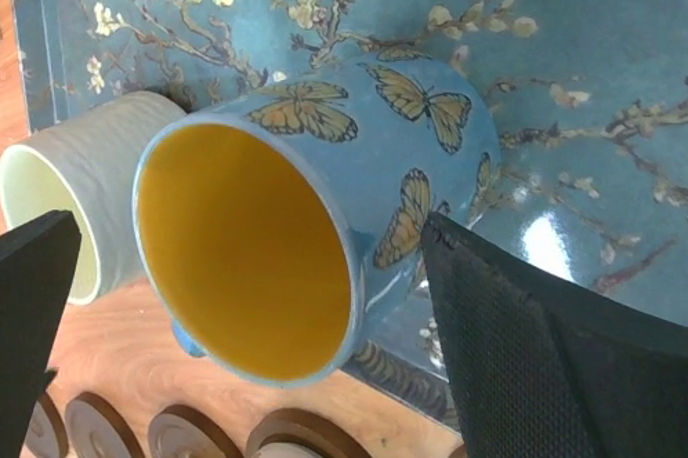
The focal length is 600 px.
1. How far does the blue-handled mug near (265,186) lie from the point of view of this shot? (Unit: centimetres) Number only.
21.2
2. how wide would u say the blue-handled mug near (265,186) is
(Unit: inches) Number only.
2.9
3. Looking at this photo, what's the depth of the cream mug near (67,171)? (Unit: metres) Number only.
0.276
